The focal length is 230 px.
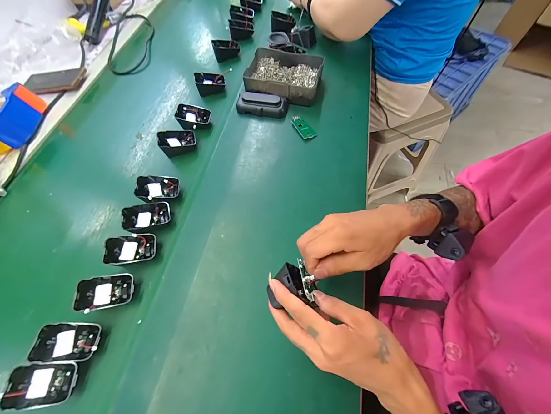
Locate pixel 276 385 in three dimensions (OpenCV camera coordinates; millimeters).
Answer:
(1, 223, 289)

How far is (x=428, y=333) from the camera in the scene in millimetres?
368

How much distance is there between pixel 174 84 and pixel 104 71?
20.2 cm

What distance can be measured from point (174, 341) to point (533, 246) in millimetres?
433

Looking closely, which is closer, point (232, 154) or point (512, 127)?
point (232, 154)

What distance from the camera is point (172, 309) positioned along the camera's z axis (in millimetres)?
326

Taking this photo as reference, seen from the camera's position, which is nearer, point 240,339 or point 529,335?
point 529,335

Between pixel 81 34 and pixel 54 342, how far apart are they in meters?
0.820

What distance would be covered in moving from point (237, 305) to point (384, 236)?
21.7 centimetres

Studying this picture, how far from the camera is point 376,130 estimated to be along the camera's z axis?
789 mm

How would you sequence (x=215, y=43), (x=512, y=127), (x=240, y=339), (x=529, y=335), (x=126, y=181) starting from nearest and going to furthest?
(x=529, y=335) → (x=240, y=339) → (x=215, y=43) → (x=126, y=181) → (x=512, y=127)

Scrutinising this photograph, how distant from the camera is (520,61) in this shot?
1.602 m

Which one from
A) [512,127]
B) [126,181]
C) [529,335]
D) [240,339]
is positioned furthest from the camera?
[512,127]

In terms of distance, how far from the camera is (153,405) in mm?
283

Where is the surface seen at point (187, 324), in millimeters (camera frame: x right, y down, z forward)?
(-121, 161, 319)

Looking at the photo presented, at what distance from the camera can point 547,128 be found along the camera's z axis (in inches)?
49.58

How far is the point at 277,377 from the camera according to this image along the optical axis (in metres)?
0.294

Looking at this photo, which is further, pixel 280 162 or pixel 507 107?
pixel 507 107

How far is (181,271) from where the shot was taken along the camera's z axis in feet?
1.130

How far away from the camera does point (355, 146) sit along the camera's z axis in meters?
0.470

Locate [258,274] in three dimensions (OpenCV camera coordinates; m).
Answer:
(-0.026, 0.101, 0.350)

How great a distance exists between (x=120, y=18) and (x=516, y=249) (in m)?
1.137

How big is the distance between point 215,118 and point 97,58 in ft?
1.517
